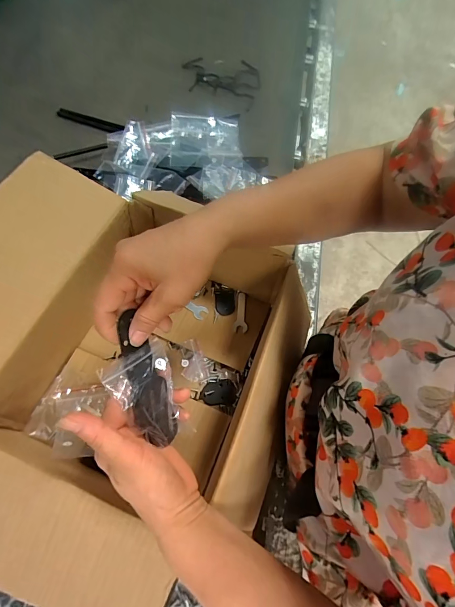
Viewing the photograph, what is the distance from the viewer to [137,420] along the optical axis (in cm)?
29.5

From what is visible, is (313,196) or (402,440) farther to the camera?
(313,196)

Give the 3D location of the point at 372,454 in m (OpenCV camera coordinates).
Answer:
(0.092, 0.096, 0.209)

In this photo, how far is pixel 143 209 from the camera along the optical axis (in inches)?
17.61

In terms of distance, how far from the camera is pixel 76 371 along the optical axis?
17.08 inches

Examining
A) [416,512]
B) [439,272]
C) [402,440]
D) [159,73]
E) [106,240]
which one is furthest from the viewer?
[159,73]

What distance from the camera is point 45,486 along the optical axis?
283mm

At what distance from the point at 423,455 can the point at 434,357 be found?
55mm

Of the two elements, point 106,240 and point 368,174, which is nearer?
point 368,174

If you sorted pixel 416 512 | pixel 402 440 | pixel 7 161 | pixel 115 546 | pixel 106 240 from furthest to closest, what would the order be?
1. pixel 7 161
2. pixel 106 240
3. pixel 115 546
4. pixel 402 440
5. pixel 416 512

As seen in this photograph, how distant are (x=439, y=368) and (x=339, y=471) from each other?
0.324ft

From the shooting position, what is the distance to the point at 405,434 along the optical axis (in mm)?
191

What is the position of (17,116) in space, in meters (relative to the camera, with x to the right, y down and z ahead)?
(-0.429, -0.381, 0.668)

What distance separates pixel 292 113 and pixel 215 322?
1.928 feet

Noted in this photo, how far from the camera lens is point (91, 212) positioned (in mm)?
412

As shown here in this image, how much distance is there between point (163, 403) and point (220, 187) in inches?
17.28

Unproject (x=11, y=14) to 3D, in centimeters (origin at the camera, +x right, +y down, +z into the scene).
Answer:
(-57.4, -76.8, 87.2)

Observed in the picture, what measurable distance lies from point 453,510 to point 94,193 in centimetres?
45.2

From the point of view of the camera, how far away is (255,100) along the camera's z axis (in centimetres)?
77.7

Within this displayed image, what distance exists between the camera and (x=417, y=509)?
170 millimetres

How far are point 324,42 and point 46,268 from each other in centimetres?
104.7

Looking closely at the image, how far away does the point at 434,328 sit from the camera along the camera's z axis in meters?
0.20
